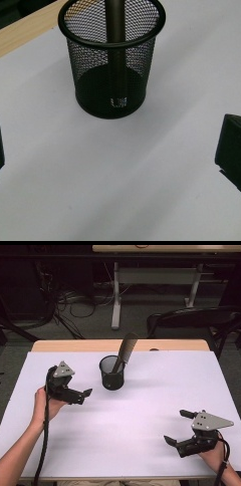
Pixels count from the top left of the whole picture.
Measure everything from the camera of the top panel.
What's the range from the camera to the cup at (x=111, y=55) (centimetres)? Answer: Around 16.8 centimetres.
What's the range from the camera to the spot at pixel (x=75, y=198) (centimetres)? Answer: Around 19.1 centimetres.
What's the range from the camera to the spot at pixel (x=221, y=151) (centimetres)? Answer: Around 9.5 centimetres.
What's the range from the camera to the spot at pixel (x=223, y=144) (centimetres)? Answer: Around 9.4 centimetres.
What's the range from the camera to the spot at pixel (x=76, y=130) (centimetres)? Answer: Around 23.1 centimetres.
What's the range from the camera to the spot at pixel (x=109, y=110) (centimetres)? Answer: Around 23.2 centimetres.
